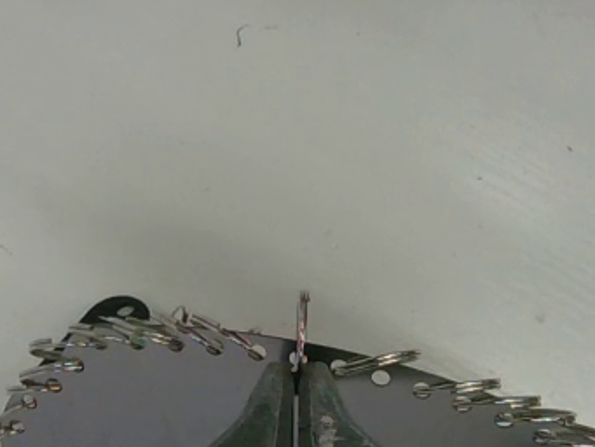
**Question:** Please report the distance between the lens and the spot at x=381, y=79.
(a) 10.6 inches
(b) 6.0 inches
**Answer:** a

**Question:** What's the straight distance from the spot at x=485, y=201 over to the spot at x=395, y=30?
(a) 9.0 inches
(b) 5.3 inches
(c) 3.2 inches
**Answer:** c

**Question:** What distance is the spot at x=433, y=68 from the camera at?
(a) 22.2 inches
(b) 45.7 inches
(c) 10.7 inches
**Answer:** c

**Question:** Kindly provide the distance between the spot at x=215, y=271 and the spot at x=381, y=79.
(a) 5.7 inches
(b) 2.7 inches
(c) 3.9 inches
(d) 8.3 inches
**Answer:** c

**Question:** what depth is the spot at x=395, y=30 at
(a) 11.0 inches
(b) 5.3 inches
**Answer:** a

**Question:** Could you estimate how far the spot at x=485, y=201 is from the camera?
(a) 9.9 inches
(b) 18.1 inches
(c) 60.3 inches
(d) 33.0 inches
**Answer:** a

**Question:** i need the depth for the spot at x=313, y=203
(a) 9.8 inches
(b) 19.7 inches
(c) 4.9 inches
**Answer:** a

